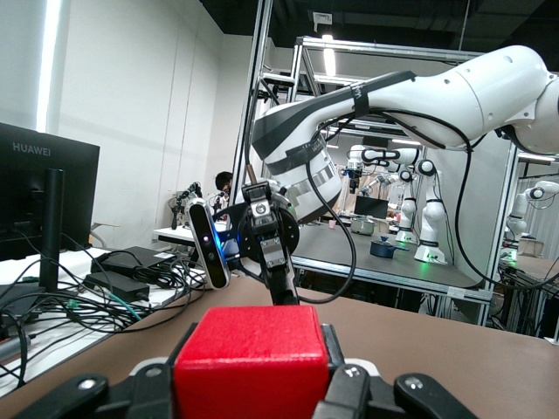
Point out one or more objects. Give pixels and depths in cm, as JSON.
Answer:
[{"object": "red block", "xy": [252, 361], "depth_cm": 10.8}]

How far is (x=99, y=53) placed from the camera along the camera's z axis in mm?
3013

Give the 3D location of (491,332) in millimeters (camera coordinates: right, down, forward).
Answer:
(699, 397, 1122)

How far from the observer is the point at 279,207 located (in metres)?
0.44

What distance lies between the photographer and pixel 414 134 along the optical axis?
0.51m

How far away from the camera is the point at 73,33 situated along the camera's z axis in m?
2.73

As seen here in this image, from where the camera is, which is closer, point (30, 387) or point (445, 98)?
point (445, 98)

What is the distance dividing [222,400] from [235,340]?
1.9 centimetres

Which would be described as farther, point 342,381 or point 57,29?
point 57,29

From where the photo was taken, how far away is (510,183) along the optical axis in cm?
178.1

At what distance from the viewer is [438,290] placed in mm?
1817

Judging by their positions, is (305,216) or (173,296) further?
(173,296)

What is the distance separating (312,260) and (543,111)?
1548mm

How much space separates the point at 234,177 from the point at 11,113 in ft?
6.82

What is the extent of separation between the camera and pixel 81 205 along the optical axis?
3.557 ft

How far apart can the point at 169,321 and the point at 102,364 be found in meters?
0.23

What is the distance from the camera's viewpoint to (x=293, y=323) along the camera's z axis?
0.13m

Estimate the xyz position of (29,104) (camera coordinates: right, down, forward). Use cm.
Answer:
(-185.3, -80.1, 245.7)
